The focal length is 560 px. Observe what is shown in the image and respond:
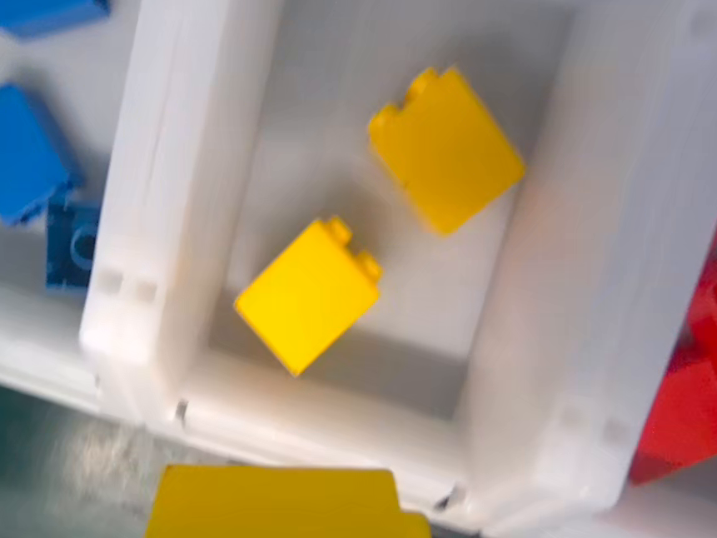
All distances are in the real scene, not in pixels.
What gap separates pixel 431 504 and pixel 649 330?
0.088 metres

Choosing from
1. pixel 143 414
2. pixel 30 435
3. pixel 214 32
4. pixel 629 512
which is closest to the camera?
pixel 214 32

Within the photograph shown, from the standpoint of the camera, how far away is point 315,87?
212mm

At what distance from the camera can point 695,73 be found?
0.144 meters

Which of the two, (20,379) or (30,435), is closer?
(20,379)

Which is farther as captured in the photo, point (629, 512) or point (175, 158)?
point (629, 512)

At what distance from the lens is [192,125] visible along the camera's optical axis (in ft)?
0.450

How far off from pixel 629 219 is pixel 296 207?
11.2 cm

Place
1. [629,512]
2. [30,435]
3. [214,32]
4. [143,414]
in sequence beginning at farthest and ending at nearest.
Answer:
[30,435], [629,512], [143,414], [214,32]

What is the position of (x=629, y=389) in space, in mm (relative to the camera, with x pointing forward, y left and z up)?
(147, -64, -28)

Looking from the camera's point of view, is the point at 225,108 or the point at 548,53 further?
the point at 548,53

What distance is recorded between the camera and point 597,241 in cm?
15.4

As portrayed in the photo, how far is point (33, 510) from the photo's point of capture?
0.726ft

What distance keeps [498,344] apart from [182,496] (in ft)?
0.453

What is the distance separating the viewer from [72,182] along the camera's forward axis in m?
0.200

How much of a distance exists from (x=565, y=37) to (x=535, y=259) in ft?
0.259

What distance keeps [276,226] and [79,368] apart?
8.6cm

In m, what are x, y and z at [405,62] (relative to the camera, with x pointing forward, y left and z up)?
(0.213, -0.015, 0.070)

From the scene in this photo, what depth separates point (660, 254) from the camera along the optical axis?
0.145 metres

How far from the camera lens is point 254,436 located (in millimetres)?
181

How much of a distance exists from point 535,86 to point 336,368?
0.394ft

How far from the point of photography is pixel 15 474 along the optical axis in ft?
0.721

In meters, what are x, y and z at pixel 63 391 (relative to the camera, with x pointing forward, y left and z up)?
(0.182, 0.104, -0.040)
